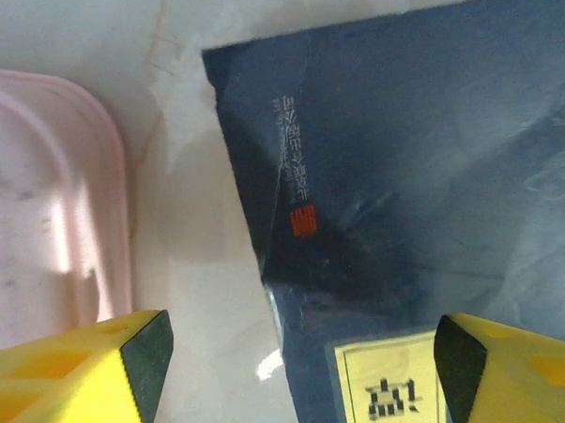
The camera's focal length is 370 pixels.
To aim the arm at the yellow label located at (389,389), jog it 0.024 metres to the right and 0.022 metres down.
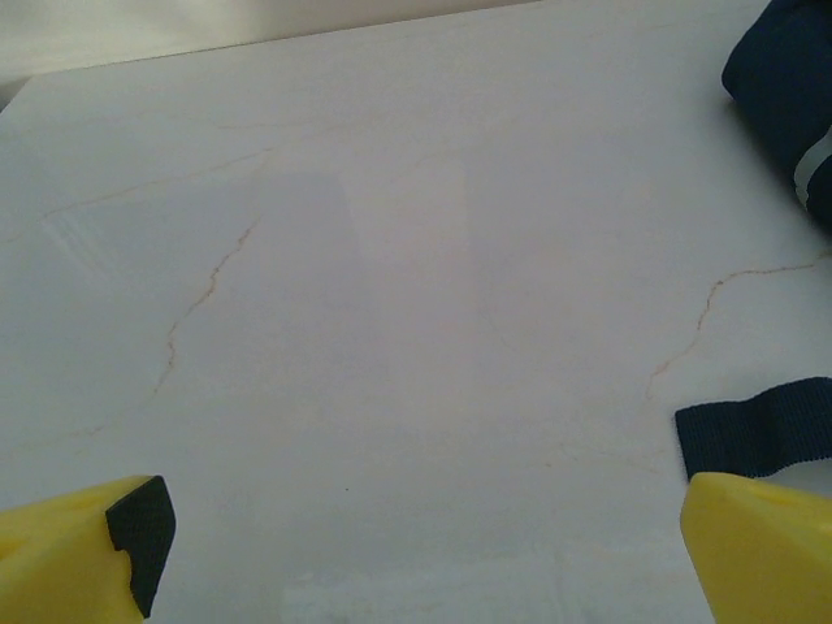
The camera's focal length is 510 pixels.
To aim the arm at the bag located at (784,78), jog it 0.157 metres to the right and 0.068 metres up.
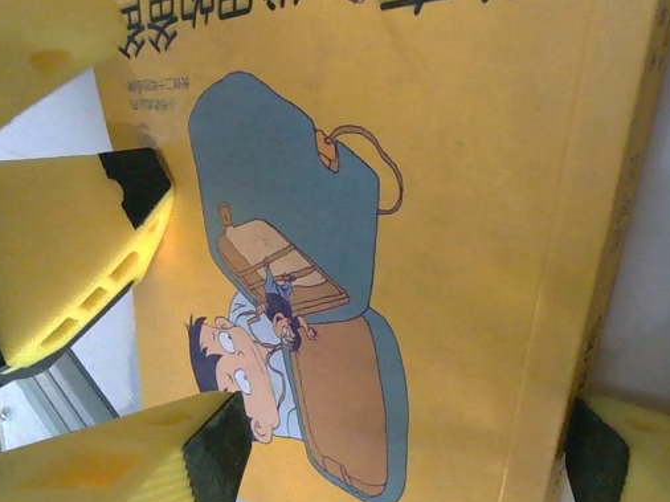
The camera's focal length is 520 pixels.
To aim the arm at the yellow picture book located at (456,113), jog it 0.008 metres to the right and 0.051 metres up.
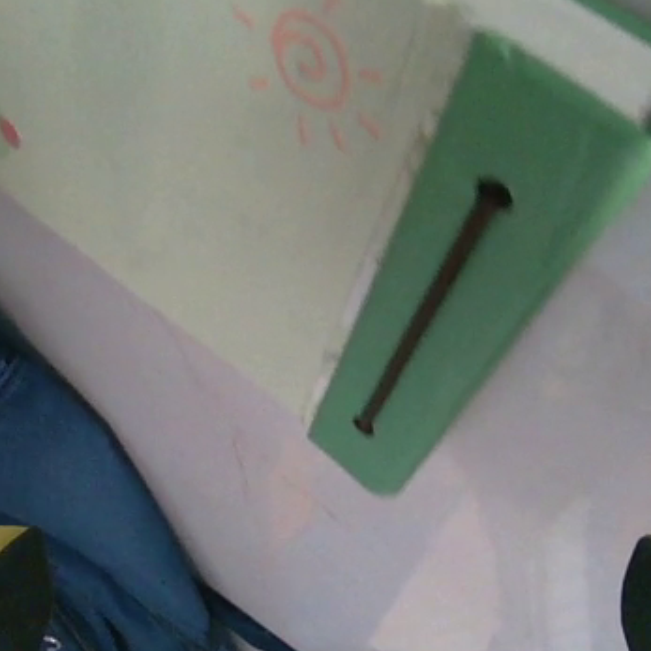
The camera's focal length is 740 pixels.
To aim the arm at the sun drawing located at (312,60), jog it 0.004 metres to the left and 0.057 metres up.
